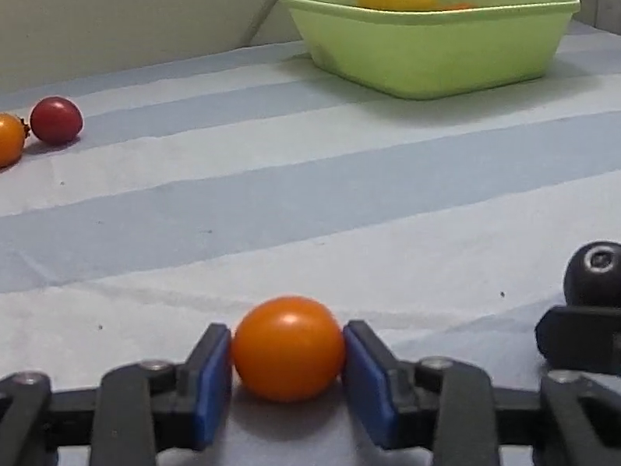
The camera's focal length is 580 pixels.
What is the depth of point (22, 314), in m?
0.19
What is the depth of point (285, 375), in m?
0.14
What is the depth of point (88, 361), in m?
0.17
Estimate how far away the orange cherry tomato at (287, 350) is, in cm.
15.6
